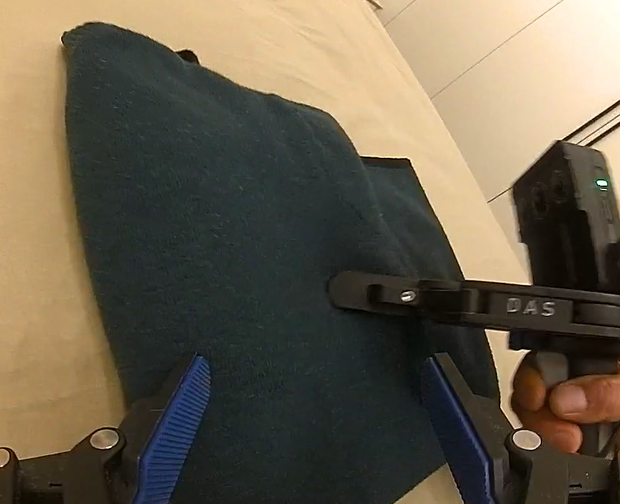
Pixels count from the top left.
How much farther the spot at (x=393, y=291) is than the spot at (x=40, y=401) from the camera: 11.8 cm.
The image puts the spot at (x=140, y=265) at a depth of 18.1 cm.
Between the spot at (x=537, y=89) and the spot at (x=126, y=129), the more distant from the lens is the spot at (x=537, y=89).
Comparing how far the spot at (x=463, y=80) and the spot at (x=198, y=43) are from the camera, the farther is the spot at (x=463, y=80).
The segment joining the spot at (x=126, y=129) and the spot at (x=463, y=80) has a length of 160.2 cm.
distance from the spot at (x=198, y=43) to the spot at (x=40, y=401) is roughly 33.0 cm
